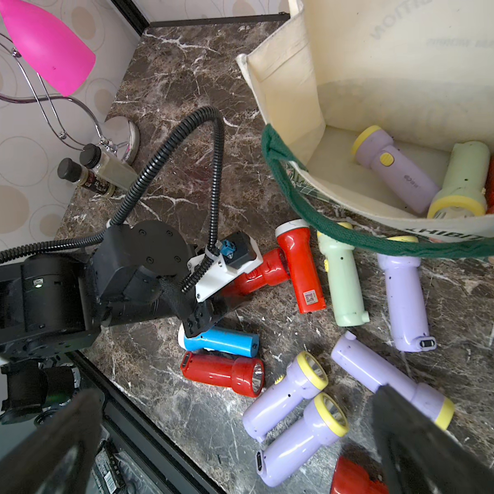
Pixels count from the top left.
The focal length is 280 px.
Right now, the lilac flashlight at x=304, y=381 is 26.7 cm from the gripper tips.
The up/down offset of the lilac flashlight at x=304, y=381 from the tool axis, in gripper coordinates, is 19.4 cm down.
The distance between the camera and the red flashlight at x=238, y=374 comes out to 36.7 cm.
